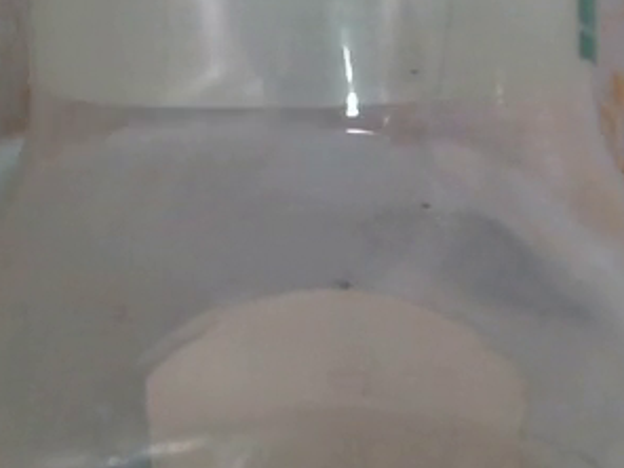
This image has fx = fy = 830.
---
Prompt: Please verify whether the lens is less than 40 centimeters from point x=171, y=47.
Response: Yep.

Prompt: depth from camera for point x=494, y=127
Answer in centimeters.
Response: 22

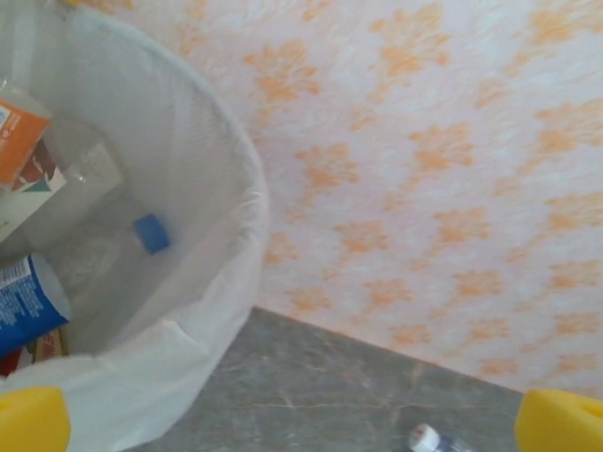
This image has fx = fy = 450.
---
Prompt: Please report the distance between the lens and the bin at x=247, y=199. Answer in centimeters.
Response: 25

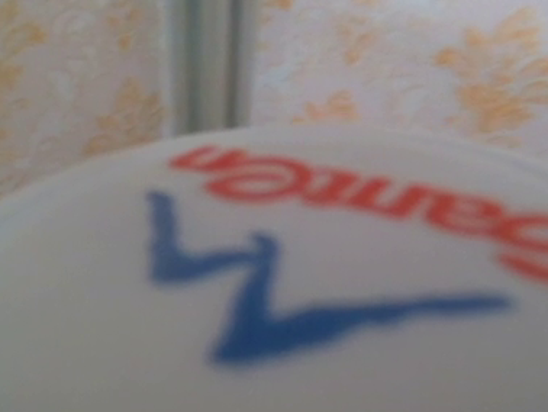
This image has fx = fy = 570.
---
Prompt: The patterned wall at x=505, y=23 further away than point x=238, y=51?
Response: Nope.

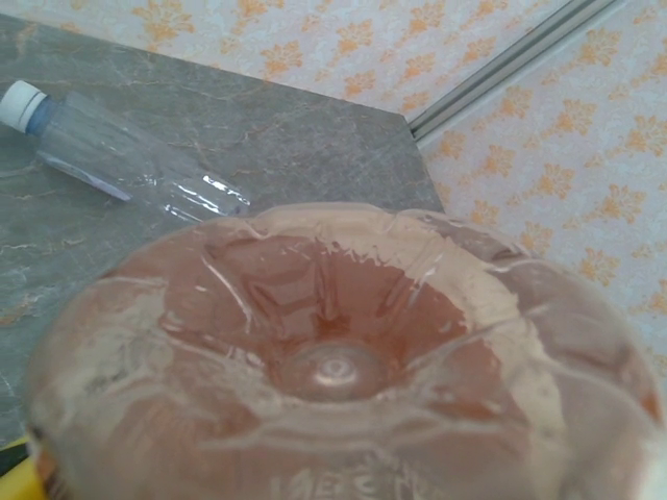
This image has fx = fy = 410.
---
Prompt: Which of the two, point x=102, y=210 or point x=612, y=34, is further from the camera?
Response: point x=612, y=34

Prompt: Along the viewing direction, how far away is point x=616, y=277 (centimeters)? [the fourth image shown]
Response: 57

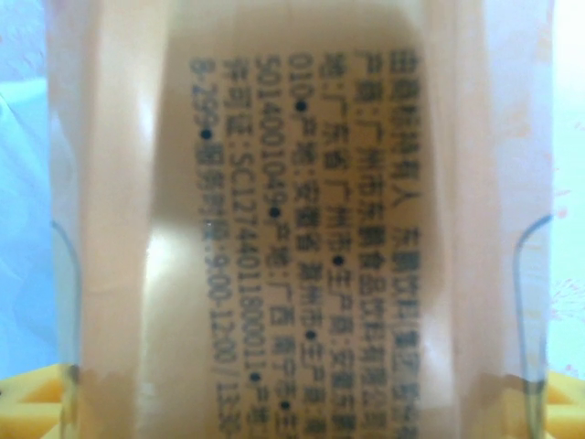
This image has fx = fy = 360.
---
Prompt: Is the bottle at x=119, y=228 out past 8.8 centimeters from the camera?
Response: Nope.

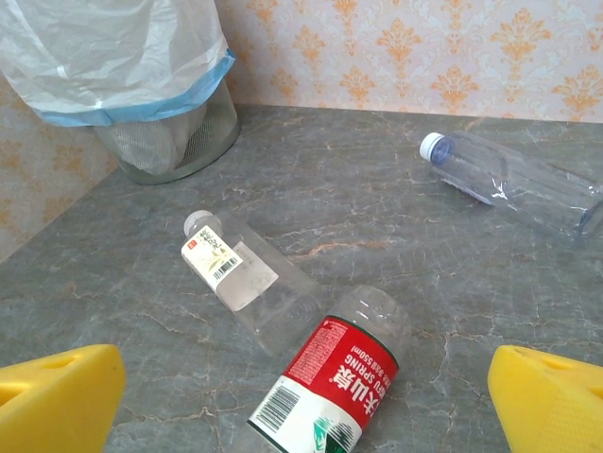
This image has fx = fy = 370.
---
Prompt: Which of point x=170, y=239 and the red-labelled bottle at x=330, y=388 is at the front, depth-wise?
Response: red-labelled bottle at x=330, y=388

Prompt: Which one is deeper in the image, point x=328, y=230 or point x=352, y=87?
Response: point x=352, y=87

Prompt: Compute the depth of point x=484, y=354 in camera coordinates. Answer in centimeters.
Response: 28

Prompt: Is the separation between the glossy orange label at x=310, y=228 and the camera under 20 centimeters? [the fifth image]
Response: Yep.

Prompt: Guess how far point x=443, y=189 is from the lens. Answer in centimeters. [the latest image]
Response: 41

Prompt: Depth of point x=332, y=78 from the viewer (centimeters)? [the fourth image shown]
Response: 56

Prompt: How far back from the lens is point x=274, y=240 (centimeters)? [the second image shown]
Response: 47

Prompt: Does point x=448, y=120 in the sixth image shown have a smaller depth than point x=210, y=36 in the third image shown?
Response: Nope.

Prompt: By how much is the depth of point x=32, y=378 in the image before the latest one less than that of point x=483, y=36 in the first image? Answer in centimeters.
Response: 15

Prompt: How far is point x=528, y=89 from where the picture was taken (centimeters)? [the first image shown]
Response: 23

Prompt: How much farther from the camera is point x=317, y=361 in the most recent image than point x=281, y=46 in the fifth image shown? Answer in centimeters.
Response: 18

